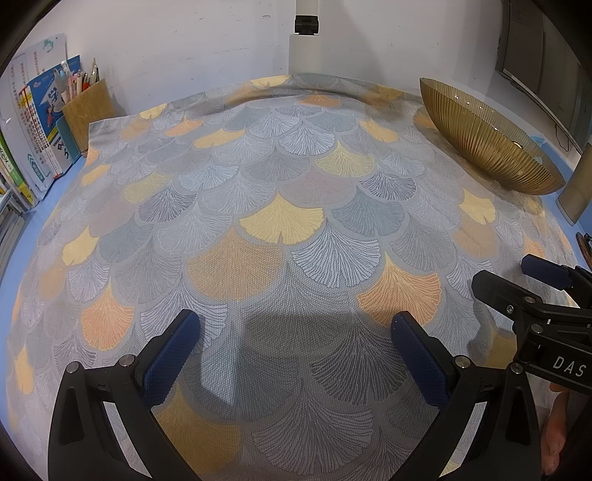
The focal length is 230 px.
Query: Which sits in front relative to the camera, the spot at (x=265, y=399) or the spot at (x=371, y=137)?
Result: The spot at (x=265, y=399) sits closer.
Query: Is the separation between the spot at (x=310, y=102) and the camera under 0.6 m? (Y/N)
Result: Y
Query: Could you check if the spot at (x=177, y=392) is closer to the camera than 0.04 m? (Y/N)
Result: N
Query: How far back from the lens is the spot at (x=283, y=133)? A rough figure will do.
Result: Depth: 0.21 m.
